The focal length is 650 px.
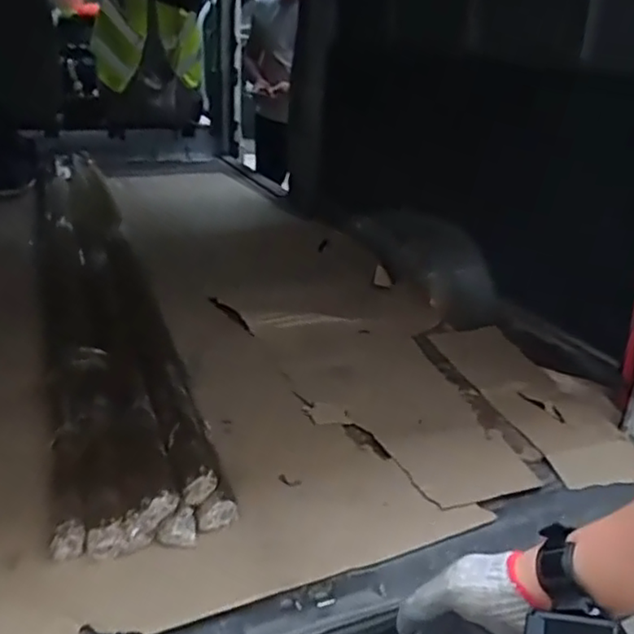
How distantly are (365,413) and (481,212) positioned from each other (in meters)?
0.742

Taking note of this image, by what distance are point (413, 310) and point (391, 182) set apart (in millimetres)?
472

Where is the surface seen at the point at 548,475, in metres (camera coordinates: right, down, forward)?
(0.389, 0.266, 1.088)

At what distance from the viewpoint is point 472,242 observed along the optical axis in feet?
5.738

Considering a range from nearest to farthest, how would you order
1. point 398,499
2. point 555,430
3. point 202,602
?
point 202,602
point 398,499
point 555,430

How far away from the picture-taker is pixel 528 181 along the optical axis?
1519mm

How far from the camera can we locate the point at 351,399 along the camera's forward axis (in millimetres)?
1241

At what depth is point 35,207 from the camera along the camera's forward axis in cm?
226.1

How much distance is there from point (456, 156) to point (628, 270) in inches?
20.33

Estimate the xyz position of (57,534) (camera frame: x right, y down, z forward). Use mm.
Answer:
(-347, 290, 863)

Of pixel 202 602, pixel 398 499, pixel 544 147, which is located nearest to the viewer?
pixel 202 602

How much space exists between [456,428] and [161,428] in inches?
21.14

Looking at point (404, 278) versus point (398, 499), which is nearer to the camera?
point (398, 499)

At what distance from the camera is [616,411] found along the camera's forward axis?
1.265 meters

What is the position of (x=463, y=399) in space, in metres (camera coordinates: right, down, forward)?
(0.295, 0.165, 1.304)

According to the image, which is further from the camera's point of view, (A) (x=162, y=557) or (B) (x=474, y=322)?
(B) (x=474, y=322)

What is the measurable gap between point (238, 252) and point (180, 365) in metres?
0.898

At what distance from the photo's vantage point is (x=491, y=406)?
4.130ft

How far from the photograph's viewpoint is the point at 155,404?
1129 millimetres

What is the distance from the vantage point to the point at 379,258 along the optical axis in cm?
177.8

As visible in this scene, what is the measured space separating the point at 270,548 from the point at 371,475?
8.30 inches

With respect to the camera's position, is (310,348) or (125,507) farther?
(310,348)

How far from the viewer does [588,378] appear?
1.423 m
